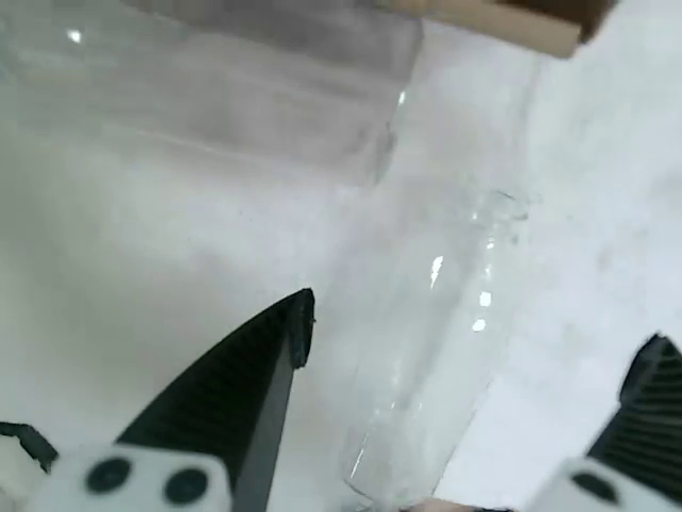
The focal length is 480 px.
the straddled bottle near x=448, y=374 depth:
185 mm.
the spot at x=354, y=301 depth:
170 mm.
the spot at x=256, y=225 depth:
159 mm.
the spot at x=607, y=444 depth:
82 mm.
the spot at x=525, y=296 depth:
167 mm.
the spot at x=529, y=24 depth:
77 mm.
